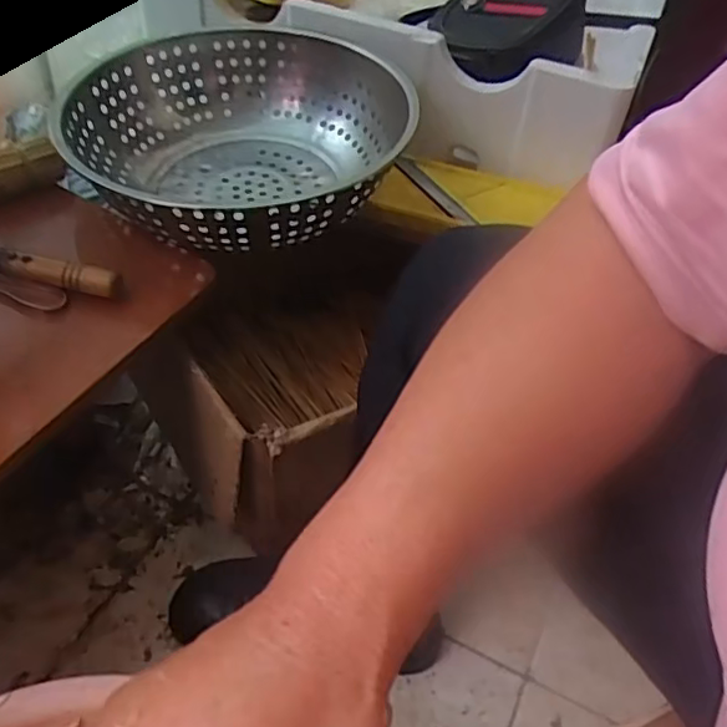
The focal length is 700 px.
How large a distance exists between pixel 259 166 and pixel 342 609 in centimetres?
62.4

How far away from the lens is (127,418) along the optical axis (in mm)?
836

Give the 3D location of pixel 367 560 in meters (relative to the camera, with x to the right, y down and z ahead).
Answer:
(0.001, 0.061, 0.215)

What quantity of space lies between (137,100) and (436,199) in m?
0.33

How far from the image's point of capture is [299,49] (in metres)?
0.76

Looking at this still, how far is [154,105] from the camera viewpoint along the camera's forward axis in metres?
0.74

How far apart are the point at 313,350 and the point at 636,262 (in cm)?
58.9

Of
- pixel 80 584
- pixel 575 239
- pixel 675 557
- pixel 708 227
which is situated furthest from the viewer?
pixel 80 584

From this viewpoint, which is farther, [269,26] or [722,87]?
[269,26]

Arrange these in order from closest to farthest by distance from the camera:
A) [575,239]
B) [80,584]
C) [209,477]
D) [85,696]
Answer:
[575,239] → [85,696] → [209,477] → [80,584]

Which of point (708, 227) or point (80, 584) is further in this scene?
point (80, 584)

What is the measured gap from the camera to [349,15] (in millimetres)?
750

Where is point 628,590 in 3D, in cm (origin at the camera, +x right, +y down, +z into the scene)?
(15.1, 13.0, 40.1)

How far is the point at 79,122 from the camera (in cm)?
66.3

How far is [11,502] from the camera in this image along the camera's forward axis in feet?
2.46

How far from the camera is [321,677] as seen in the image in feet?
0.65

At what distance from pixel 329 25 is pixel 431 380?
0.60 meters

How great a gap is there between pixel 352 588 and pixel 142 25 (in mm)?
858

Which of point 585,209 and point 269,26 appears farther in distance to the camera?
point 269,26

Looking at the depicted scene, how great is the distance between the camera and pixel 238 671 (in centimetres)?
19.6

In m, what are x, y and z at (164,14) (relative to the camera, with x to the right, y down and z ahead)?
(-0.233, -0.410, 0.825)

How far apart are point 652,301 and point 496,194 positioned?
52.3 centimetres

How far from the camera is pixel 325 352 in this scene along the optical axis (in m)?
0.83
